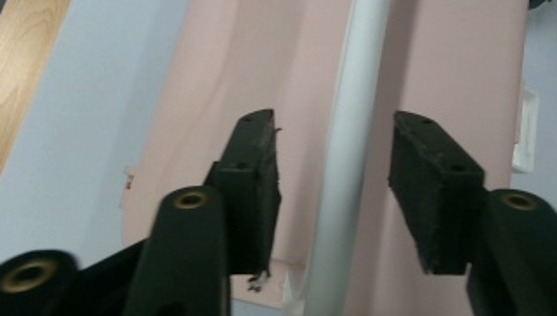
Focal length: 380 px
Along the camera's viewing axis, the spot at pixel 278,278 is 14.3 centimetres out.
Along the camera's viewing axis, the spot at pixel 143,2 is 34.9 centimetres out.
Along the camera's viewing axis, the spot at pixel 44,235 is 32.0 centimetres out.
Along the camera's viewing axis, the spot at pixel 507,153 is 13.8 centimetres out.
Along the camera's viewing axis, the spot at pixel 505,70 is 14.2 centimetres out.
Along the camera's viewing axis, the spot at pixel 198,108 is 16.1 centimetres out.
The distance from the camera to the spot at pixel 99,238 is 31.3 centimetres.
